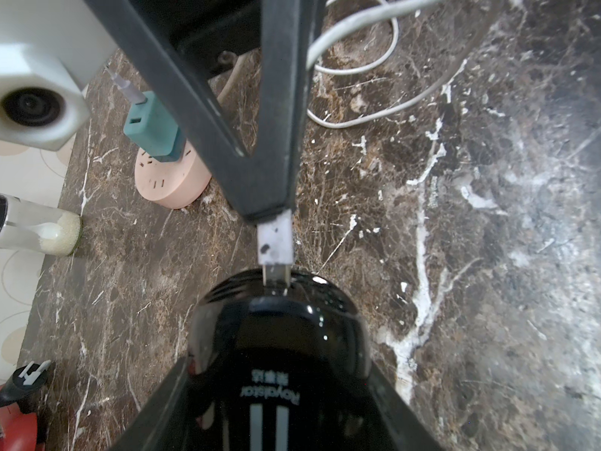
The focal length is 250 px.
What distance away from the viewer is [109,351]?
0.268 m

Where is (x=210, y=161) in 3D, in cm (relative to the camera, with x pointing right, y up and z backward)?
(-2.5, 1.6, -6.7)

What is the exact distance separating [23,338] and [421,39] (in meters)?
0.668

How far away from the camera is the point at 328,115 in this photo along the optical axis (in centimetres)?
22.0

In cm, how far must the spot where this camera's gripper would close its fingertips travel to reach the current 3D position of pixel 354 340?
4.1

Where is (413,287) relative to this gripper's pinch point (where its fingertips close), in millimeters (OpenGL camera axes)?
(80, 13, -74)

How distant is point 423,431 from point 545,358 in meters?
0.119

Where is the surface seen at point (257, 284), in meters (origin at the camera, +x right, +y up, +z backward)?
(-0.013, -0.016, -0.071)

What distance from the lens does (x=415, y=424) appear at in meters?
0.068

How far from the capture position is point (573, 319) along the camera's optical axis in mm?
140

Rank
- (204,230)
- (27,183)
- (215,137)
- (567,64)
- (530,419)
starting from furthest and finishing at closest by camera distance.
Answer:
(27,183), (204,230), (567,64), (530,419), (215,137)

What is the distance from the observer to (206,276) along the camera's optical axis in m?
0.236

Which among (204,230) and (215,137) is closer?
(215,137)

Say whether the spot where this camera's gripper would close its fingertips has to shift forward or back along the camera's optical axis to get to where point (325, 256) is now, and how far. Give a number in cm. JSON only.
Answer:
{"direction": "forward", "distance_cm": 10.0}

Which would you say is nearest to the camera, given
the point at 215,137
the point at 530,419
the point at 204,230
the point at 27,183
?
the point at 215,137

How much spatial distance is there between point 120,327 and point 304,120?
1.044 ft

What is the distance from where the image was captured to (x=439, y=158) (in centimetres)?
17.9

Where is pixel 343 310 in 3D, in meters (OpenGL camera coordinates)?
(0.011, -0.022, -0.072)

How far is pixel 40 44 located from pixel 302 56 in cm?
10.0

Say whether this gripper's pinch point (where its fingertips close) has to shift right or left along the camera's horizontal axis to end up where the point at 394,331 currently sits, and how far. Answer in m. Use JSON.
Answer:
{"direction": "right", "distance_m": 0.068}

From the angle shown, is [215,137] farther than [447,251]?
No

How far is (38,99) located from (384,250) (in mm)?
193

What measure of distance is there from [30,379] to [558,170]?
54.2 centimetres

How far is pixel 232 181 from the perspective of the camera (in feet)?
0.221

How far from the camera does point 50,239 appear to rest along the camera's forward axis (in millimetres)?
323

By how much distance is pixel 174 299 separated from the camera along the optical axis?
246mm

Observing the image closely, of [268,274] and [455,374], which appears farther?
[455,374]
